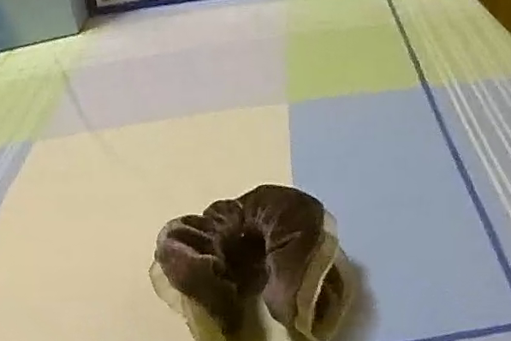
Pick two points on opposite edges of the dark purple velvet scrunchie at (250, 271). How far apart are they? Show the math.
Real size ≈ 6.0 cm
Edges: (167, 307), (342, 250)
Apparent size = sqrt((342 - 167)^2 + (307 - 250)^2) = 184 px
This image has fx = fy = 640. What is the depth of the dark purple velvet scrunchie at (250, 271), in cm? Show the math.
Depth = focal length * real size / apparent size = 640 * 6.0 / 184 = 20.9 cm
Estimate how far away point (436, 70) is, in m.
0.360
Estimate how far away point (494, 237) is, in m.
0.250
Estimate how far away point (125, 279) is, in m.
0.244
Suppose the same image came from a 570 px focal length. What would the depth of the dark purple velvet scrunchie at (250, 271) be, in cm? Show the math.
Depth = focal length * real size / apparent size = 570 * 6.0 / 184 = 18.6 cm
